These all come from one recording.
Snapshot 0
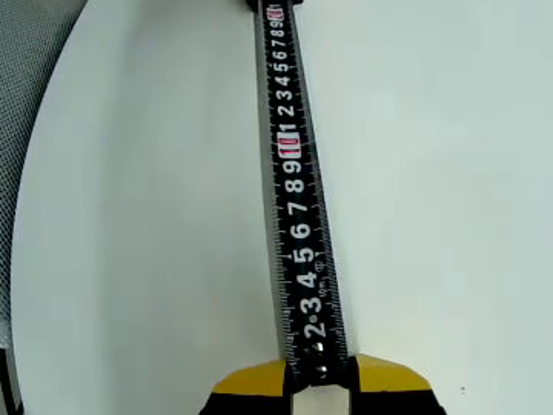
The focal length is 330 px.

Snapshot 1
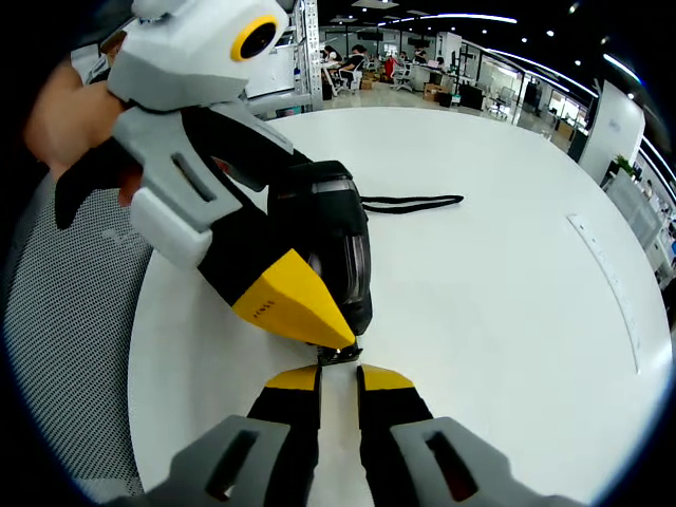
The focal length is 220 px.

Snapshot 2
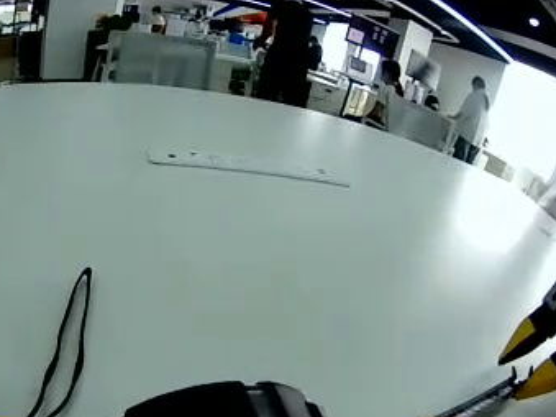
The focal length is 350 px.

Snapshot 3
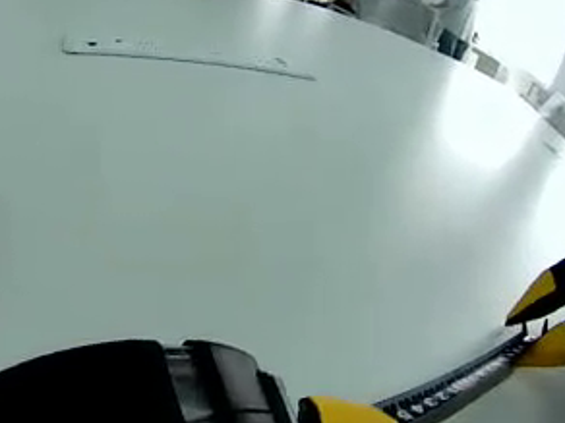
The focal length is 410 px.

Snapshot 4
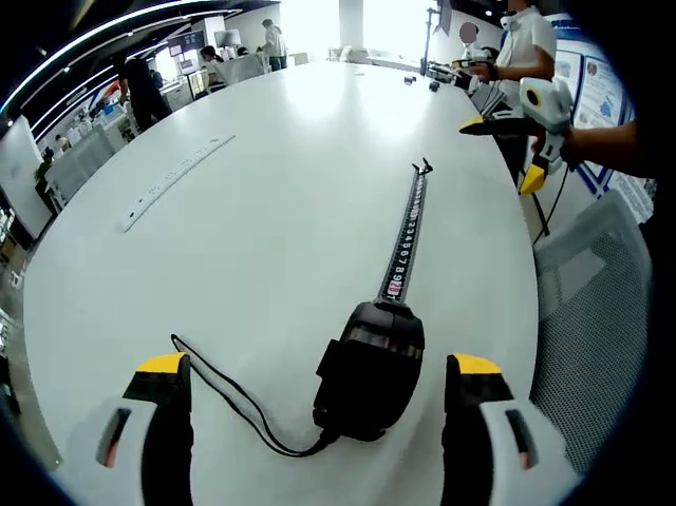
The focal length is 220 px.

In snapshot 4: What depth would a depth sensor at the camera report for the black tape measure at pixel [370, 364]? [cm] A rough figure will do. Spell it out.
Nine centimetres
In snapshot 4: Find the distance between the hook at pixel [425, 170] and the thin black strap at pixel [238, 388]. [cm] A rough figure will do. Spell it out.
Thirty-five centimetres
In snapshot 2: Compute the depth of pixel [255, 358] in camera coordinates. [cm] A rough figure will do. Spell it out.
Twenty centimetres
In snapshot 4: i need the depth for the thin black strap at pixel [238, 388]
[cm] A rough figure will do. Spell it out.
Fourteen centimetres
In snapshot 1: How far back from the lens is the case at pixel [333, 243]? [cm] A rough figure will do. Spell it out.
Nine centimetres
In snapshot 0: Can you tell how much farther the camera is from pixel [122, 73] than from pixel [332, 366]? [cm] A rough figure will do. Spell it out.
Eight centimetres
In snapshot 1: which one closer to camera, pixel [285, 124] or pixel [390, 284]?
Pixel [390, 284]
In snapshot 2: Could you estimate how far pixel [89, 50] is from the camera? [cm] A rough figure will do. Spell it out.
Four hundred seventeen centimetres
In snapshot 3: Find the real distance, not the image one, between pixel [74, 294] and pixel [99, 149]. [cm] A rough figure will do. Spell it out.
Eleven centimetres
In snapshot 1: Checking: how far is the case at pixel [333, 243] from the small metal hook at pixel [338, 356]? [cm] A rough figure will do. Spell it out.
Seven centimetres
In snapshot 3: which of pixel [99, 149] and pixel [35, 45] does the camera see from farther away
Pixel [35, 45]
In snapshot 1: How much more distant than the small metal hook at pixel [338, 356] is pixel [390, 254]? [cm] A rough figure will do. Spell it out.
Six centimetres
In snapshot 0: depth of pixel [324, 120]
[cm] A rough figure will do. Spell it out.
Sixteen centimetres
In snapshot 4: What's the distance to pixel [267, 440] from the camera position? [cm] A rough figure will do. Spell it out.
Twelve centimetres
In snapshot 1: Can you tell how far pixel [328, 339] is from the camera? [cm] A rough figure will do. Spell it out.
Eight centimetres
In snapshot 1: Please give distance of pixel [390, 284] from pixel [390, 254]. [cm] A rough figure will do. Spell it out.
Three centimetres
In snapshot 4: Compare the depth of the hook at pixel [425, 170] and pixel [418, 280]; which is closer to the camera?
Pixel [418, 280]
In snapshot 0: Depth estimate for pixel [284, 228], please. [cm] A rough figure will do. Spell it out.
Thirteen centimetres
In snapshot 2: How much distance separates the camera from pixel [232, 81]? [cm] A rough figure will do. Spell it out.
Three hundred six centimetres
